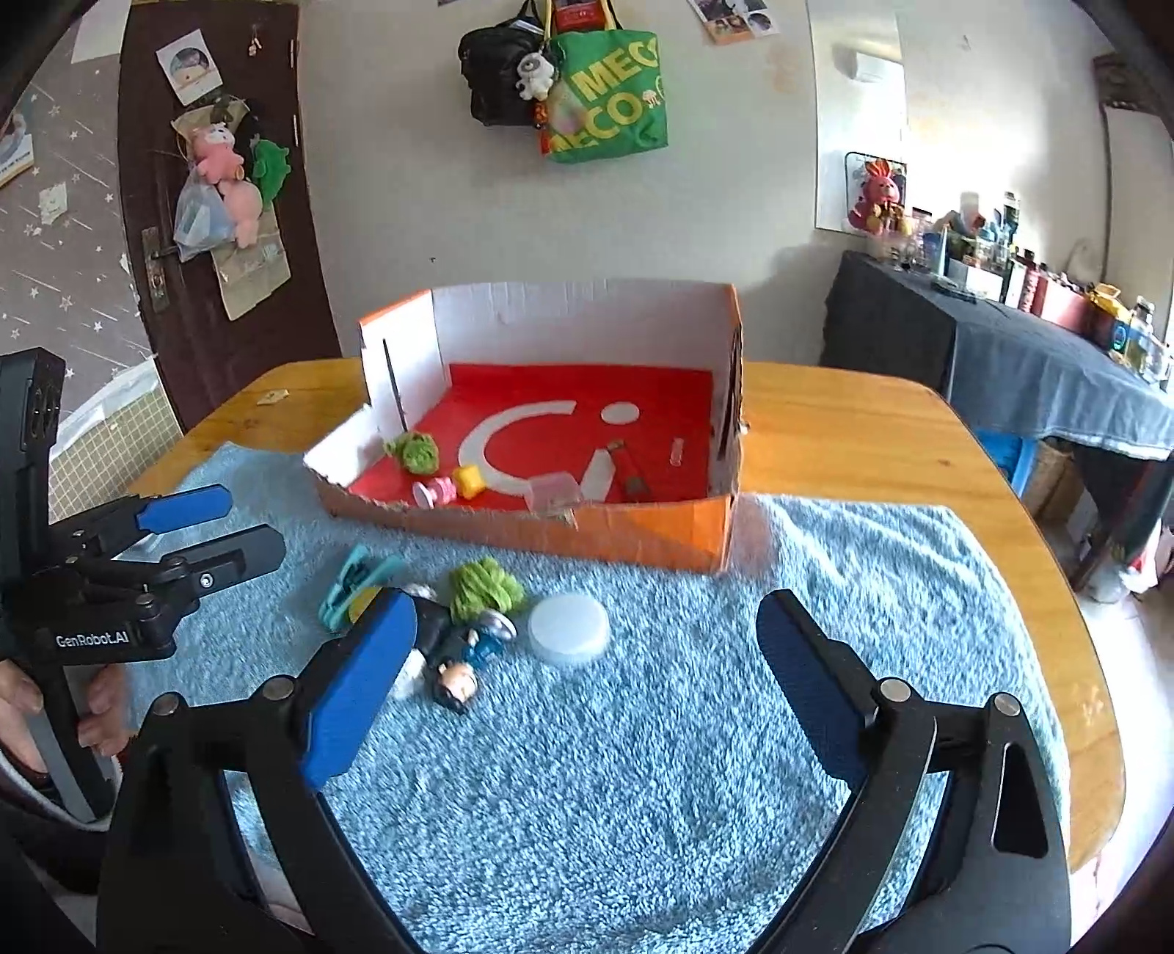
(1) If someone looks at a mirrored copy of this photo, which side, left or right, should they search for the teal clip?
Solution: Right.
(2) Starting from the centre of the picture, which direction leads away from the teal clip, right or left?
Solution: Right.
